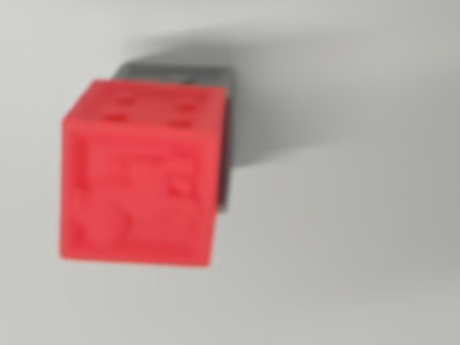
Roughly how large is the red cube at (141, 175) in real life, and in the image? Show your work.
Real size ≈ 7.2 cm
Edge pixels: (136, 261), (147, 82)
Size in the image = sqrt((147 - 136)^2 + (261 - 82)^2) = 179 px
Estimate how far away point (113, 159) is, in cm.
25.2
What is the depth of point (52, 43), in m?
0.348
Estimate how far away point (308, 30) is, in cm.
34.7
